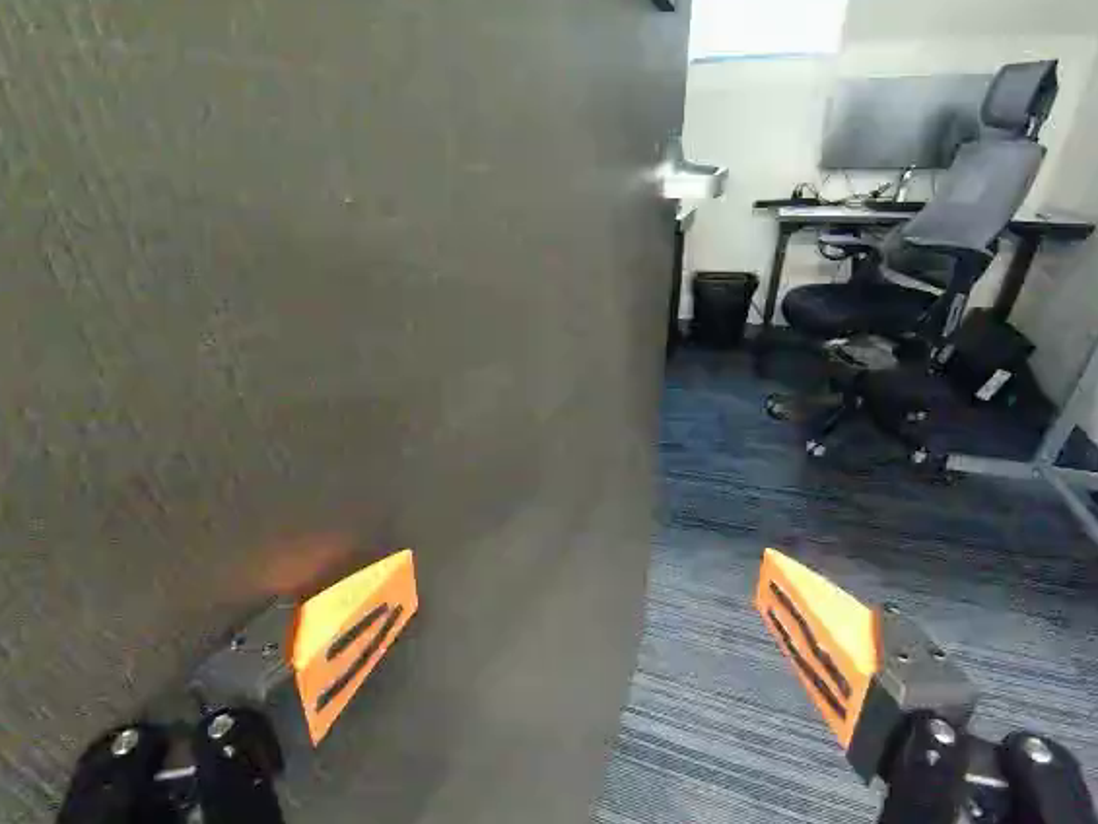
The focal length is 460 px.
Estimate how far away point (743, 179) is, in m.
2.508
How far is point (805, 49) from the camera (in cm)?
215.8
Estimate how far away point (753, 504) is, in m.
1.558
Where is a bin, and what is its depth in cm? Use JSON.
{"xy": [723, 309], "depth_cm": 267.6}
